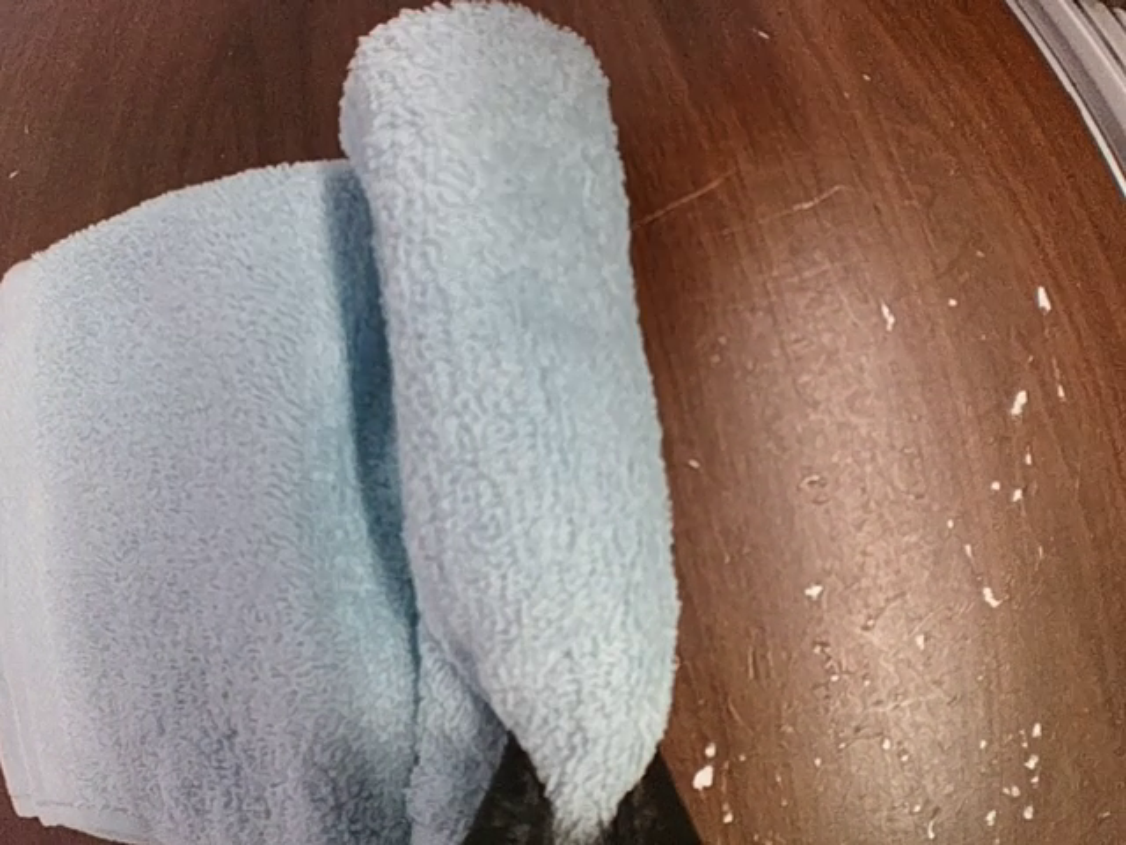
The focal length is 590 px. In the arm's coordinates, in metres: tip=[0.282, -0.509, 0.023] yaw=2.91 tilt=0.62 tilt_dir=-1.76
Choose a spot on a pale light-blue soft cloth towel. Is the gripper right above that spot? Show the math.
Pale light-blue soft cloth towel: pixel (335, 500)
Where the gripper would land: (584, 748)
Offset right in the picture: about -0.046 m
Offset up in the picture: about 0.043 m
Picture right, in the arm's axes = (cos(yaw), sin(yaw)) = (cos(2.91), sin(2.91)) = (-0.973, 0.230)
Picture up, in the arm's axes = (-sin(yaw), cos(yaw)) = (-0.230, -0.973)
Move = offset right * picture right + offset up * picture up = -0.046 * (-0.973, 0.230) + 0.043 * (-0.230, -0.973) = (0.035, -0.052) m
Target = tip + move = (0.282, -0.509) + (0.035, -0.052) = (0.317, -0.561) m
Length of the move = sqrt(0.035^2 + (-0.052)^2) = 0.063 m
Lined up (within 0.02 m)? 0.063 >= 0.02, so no
